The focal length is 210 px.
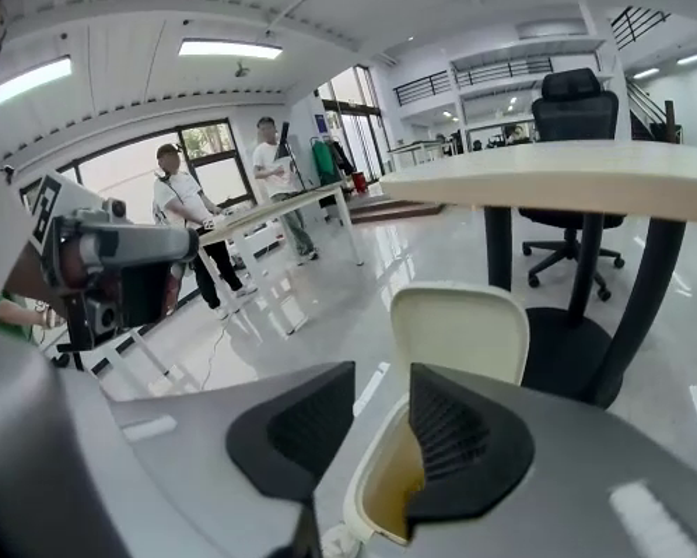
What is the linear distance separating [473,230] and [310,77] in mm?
3908

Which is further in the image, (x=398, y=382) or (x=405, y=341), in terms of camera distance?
(x=398, y=382)

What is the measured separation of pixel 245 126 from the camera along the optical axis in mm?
3209

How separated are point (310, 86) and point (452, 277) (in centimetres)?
425.9

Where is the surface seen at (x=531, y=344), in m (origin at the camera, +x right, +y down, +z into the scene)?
(0.715, 0.284, 0.642)

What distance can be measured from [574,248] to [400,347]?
1239 mm

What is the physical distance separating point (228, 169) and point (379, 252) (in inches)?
130.55

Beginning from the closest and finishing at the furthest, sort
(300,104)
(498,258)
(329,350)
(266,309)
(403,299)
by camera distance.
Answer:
(403,299), (498,258), (329,350), (266,309), (300,104)

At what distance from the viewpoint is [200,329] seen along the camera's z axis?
6.281ft

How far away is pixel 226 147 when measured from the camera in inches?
128.25

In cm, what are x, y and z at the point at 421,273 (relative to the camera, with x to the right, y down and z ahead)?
(52.5, -3.7, 144.8)

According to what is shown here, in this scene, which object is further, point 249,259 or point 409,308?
point 249,259

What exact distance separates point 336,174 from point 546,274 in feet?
14.277

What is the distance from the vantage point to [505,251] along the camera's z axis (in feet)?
1.581

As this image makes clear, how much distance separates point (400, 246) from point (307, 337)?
123.6 cm

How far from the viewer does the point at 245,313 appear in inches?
73.55

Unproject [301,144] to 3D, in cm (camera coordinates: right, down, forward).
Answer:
(-110.4, -287.6, 409.5)

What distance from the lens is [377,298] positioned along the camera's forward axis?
4.546 ft

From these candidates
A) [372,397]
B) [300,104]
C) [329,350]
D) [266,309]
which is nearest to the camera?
[372,397]

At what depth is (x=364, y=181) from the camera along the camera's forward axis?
500.7 cm

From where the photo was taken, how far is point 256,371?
116.3 centimetres

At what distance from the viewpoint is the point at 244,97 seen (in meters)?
2.906
